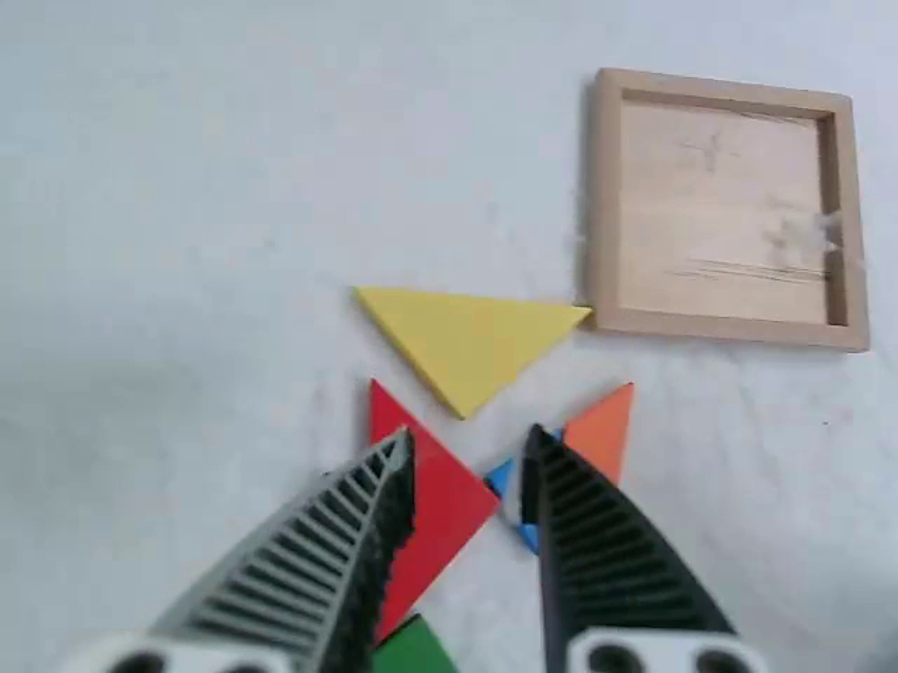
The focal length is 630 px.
(1) Looking at the square wooden tray, how wide is it? Report lengths in m. No need to be exact. Return JSON.
Solution: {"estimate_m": 0.13}
(2) quick check: the square wooden tray or the red triangle closer to cam? Return JSON.
Solution: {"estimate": "red triangle"}
